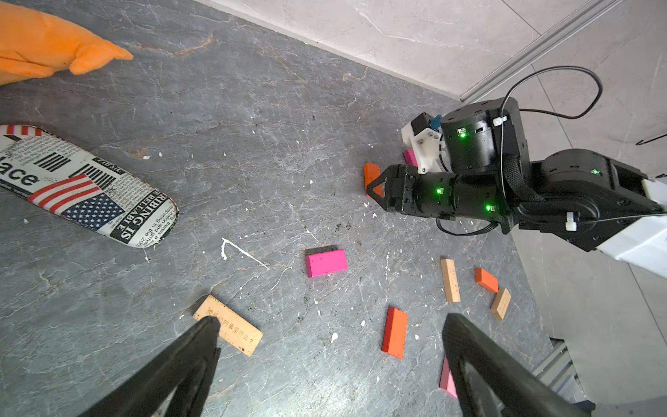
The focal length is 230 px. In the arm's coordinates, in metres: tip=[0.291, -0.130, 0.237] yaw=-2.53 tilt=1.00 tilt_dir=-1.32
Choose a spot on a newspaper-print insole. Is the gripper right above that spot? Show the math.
Newspaper-print insole: at (82, 188)
Where the gripper would land: (242, 321)
Gap right in the image ≈ -0.163 m
Gap up in the image ≈ 0.106 m
Image right, in the arm's axes = (cos(yaw), sin(yaw)) = (cos(-2.53), sin(-2.53)) = (-0.819, -0.574)
Image up, in the arm's axes = (-sin(yaw), cos(yaw)) = (0.574, -0.819)
Move = gap right × image right + gap up × image up = -0.163 × (-0.819, -0.574) + 0.106 × (0.574, -0.819) = (0.194, 0.007) m
New position = tip + move = (0.291, -0.130) + (0.194, 0.007) = (0.485, -0.123) m
Length of the move = √(0.194² + 0.007²) = 0.194 m
Lined up (within 0.02 m)? 0.194 ≥ 0.02, so no
